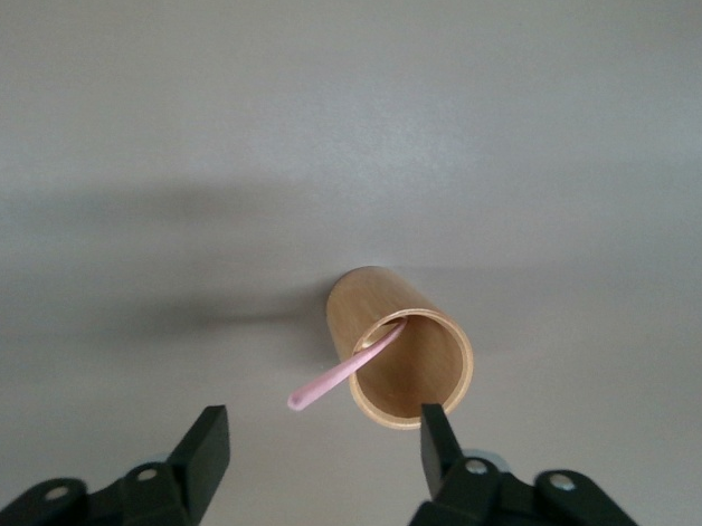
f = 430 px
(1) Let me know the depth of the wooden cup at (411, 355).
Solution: 34.6 centimeters from the camera.
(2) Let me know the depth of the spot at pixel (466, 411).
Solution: 43.4 centimeters from the camera.
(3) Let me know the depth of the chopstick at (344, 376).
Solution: 22.9 centimeters from the camera.
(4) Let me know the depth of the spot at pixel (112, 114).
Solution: 33.2 centimeters from the camera.
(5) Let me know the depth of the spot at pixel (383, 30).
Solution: 34.8 centimeters from the camera.
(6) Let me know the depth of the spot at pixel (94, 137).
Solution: 33.3 centimeters from the camera.
